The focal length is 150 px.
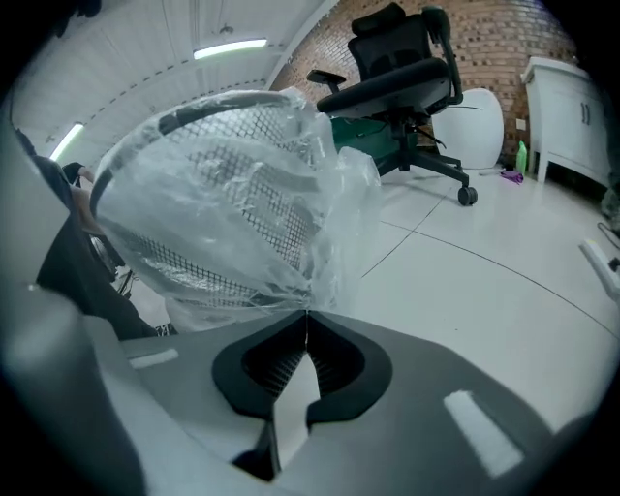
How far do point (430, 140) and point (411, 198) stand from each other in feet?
4.741

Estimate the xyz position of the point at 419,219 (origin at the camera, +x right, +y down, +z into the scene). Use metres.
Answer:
(0.328, -0.070, 0.368)

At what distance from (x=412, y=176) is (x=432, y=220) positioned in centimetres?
55.5

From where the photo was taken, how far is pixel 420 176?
26.63 inches

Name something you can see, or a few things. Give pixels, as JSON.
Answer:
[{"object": "white cabinet", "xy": [567, 107]}, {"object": "trash bag", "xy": [324, 224]}]

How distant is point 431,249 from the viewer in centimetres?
27.0

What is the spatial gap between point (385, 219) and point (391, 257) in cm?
17.7

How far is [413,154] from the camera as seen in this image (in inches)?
19.87

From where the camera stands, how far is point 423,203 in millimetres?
431

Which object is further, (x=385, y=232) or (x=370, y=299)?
(x=385, y=232)

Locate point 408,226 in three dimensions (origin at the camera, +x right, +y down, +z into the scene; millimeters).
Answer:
(278, -48, 361)

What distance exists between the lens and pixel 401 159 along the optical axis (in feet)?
1.803

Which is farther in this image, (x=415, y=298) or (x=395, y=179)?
(x=395, y=179)

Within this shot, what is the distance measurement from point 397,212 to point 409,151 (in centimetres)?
37.1

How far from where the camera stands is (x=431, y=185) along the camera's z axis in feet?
1.777

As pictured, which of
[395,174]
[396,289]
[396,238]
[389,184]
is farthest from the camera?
[395,174]

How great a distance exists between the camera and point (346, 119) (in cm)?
64.9

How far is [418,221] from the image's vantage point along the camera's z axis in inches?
14.33
